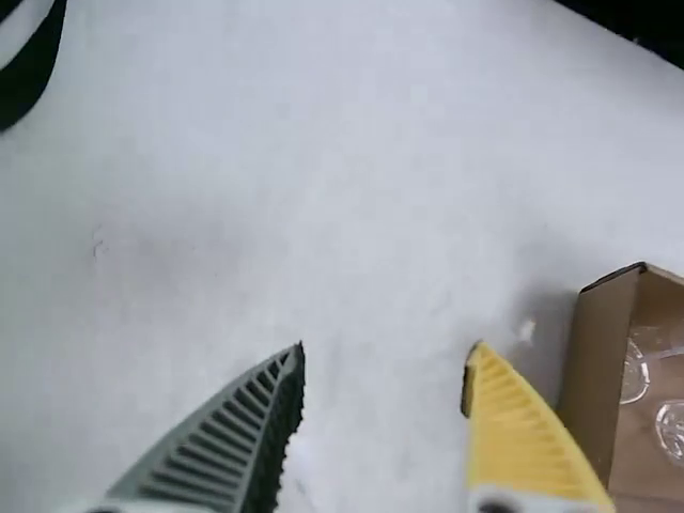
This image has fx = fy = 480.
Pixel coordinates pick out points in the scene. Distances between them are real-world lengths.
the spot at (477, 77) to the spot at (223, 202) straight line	19.8 cm
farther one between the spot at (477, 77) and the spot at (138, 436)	the spot at (477, 77)
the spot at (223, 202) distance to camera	26.6 cm
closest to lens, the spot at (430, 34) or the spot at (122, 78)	the spot at (122, 78)
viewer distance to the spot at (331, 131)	29.7 cm
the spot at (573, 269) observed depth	29.4 cm
